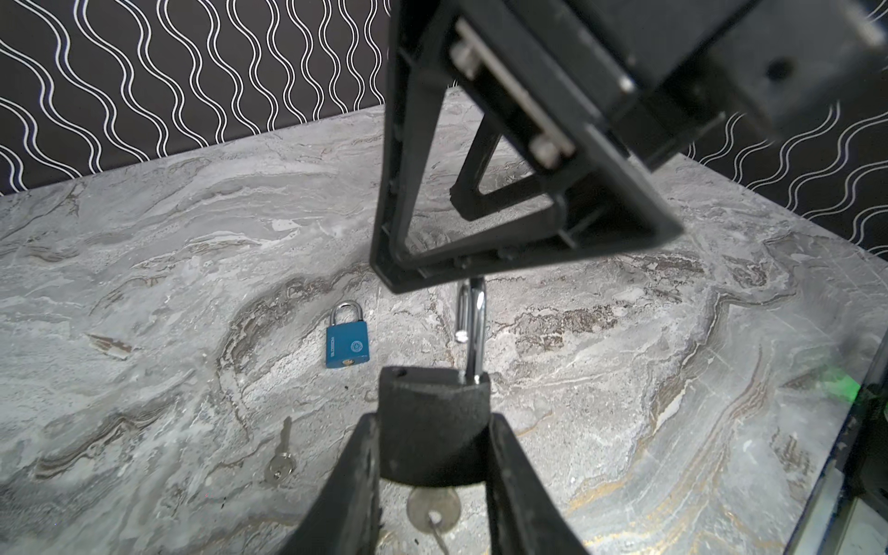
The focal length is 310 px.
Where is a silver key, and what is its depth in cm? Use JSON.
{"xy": [282, 465], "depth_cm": 23.2}
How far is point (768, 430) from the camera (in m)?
0.268
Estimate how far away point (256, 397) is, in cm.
26.1
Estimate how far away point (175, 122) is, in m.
0.478
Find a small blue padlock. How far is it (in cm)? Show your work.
Pixel: (347, 336)
Opposite edges: (326, 334), (367, 334)
Apparent size = 367 − 326 = 41 px
True size ≈ 3.7 cm
Depth = focal length × true size ÷ apparent size = 310 × 3.7 ÷ 41 = 28.0 cm
